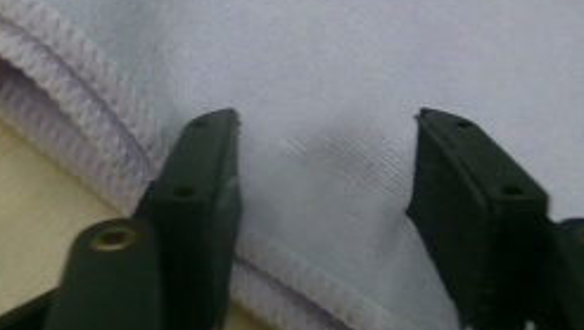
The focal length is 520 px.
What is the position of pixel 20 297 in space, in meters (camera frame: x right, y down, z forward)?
(-0.054, 0.026, 0.103)

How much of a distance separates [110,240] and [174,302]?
0.013m

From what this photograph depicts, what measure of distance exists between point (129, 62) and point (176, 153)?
23 mm

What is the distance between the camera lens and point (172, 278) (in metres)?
0.072

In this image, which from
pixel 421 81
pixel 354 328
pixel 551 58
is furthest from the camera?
pixel 551 58

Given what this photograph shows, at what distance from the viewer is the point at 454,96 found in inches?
5.79

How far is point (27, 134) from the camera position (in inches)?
4.12

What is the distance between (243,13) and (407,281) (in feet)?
0.240

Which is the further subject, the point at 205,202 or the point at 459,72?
the point at 459,72

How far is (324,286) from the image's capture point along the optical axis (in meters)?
0.092

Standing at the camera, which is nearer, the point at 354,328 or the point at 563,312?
the point at 563,312

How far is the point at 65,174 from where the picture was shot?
0.105 m

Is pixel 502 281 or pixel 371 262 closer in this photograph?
pixel 502 281

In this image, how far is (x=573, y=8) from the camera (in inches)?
7.31

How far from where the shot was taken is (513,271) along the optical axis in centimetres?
7.5

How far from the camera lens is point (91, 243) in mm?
67

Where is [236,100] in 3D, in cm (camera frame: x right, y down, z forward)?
(-1.2, -1.4, 10.9)

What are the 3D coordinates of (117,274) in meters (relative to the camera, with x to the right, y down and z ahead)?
(-0.021, 0.013, 0.061)

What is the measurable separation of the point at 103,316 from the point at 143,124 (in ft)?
0.136

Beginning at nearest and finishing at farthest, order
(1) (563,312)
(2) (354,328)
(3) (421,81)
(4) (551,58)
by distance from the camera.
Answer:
(1) (563,312)
(2) (354,328)
(3) (421,81)
(4) (551,58)

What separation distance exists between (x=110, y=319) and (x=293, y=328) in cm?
4.6

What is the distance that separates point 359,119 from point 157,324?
7.7 cm

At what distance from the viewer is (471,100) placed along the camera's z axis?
0.150 meters
